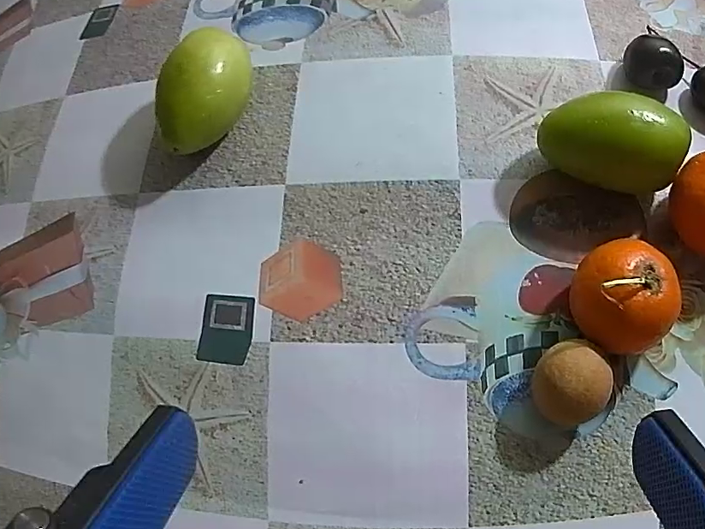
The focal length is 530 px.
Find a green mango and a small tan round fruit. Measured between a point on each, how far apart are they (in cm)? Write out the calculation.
Green mango: at (622, 142), depth ~ 16.7 cm
Small tan round fruit: at (574, 381), depth ~ 14.8 cm
Gap across the image ~ 8.0 cm
Depth gap = 16.7 - 14.8 = 1.9 cm
Total distance = sqrt(gap across the image**2 + depth gap**2) = sqrt(8.0**2 + 1.9**2) = 8.2 cm
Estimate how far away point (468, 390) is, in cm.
17.0
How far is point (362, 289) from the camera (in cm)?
18.2
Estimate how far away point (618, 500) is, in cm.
15.4
